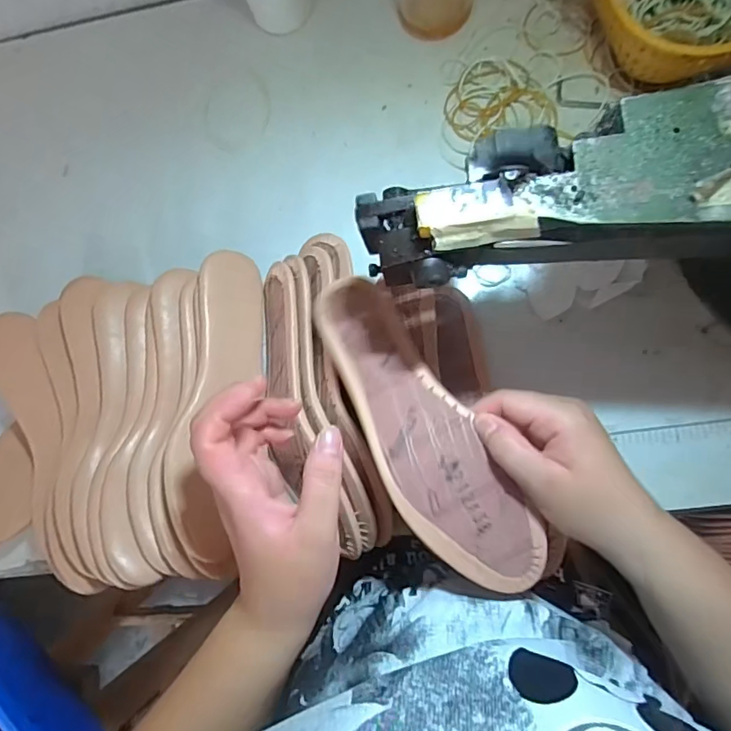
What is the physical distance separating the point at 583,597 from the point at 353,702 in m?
0.23

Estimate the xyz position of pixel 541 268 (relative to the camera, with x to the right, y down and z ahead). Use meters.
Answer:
(0.142, -0.078, 0.412)

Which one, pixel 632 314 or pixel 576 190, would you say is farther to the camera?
pixel 632 314

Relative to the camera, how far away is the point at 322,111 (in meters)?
0.46

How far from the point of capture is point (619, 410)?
1.327ft

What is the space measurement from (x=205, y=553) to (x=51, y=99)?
0.45 meters

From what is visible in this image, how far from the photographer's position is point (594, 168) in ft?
0.80

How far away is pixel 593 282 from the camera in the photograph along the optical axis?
0.41m

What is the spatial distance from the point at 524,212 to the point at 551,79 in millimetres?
259

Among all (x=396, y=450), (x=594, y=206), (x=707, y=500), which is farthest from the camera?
(x=707, y=500)

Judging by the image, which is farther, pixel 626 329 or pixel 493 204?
pixel 626 329

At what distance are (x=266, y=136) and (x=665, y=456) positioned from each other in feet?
1.43

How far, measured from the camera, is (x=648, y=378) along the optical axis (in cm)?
40.2

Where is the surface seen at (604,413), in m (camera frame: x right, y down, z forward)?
(0.189, 0.038, 0.405)

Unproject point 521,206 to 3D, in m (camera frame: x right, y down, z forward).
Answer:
(0.075, -0.077, 0.245)

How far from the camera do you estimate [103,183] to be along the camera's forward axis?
48.6 centimetres

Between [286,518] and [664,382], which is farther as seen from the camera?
[664,382]

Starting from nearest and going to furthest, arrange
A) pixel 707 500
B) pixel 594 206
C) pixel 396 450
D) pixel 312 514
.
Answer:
pixel 594 206
pixel 312 514
pixel 396 450
pixel 707 500

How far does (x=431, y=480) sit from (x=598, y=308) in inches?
8.15

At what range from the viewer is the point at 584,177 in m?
0.24

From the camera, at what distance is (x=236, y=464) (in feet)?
0.92

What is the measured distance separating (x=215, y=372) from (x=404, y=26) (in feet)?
1.14

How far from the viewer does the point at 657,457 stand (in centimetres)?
40.2
